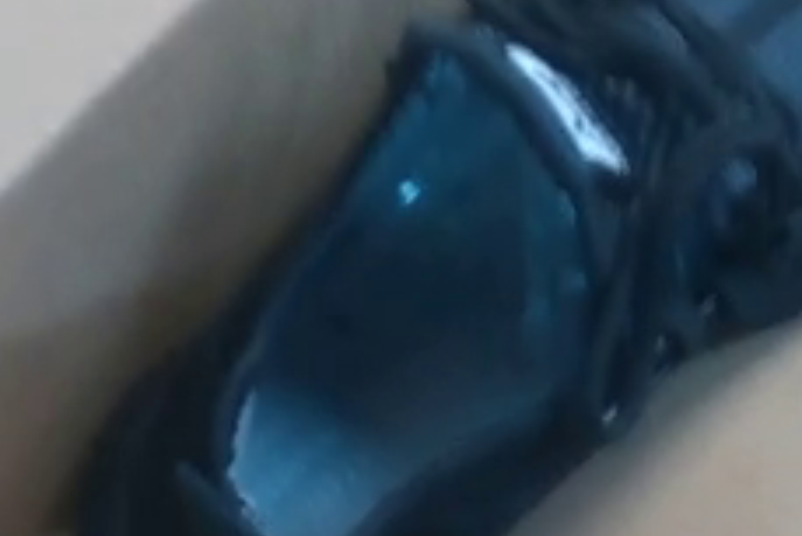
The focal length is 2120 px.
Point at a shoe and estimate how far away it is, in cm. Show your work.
Pixel: (590, 246)
Endpoints: (399, 54), (668, 373)
Apparent size = sqrt((668 - 399)^2 + (373 - 54)^2) = 417 px
Real size: about 9.1 cm
Depth = focal length * real size / apparent size = 2120 * 9.1 / 417 = 46.3 cm
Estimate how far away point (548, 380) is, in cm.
44.6
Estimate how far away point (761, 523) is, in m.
0.47
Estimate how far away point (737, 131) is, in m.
0.44
